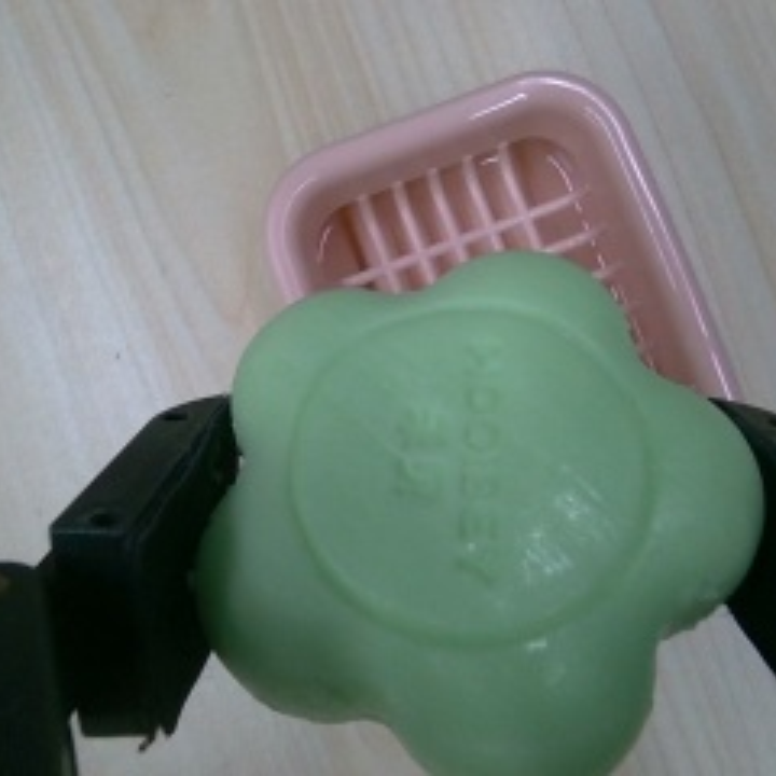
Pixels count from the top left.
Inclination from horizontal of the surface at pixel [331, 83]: 0 degrees
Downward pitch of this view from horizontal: 86 degrees
